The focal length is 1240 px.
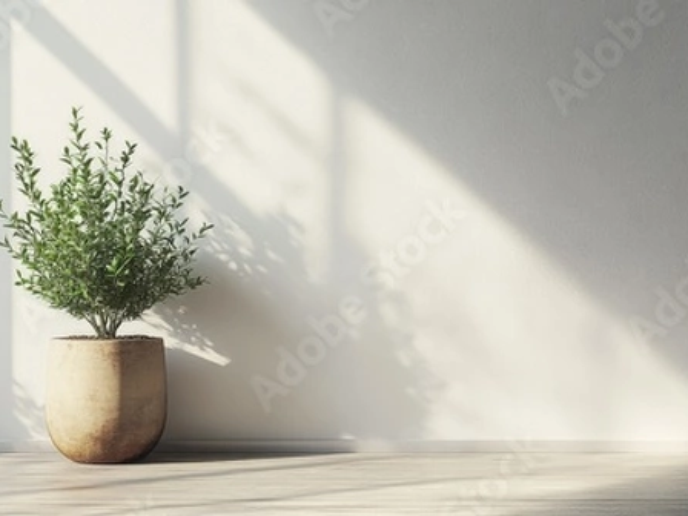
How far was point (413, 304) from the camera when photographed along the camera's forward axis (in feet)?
12.3

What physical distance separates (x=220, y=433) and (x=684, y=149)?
164cm

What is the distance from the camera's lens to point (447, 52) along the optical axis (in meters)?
3.73

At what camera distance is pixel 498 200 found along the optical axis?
3.73 m

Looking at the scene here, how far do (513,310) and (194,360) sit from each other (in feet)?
3.21

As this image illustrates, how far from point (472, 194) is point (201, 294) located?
0.87 meters

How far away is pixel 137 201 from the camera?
3.63m

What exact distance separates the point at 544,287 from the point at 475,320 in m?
0.23

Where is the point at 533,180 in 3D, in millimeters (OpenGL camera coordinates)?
(570, 233, -3722)

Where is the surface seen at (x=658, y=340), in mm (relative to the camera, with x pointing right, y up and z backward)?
(940, -246, -3697)

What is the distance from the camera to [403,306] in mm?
3748

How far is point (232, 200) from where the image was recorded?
377 cm

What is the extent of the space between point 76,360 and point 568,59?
1678 millimetres

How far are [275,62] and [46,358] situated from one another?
3.64 feet

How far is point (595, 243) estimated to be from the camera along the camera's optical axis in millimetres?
3713

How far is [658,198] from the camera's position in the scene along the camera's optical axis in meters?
3.70

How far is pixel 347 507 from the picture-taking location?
291 centimetres

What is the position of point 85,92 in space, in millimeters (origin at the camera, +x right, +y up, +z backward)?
(-780, 498, -3780)
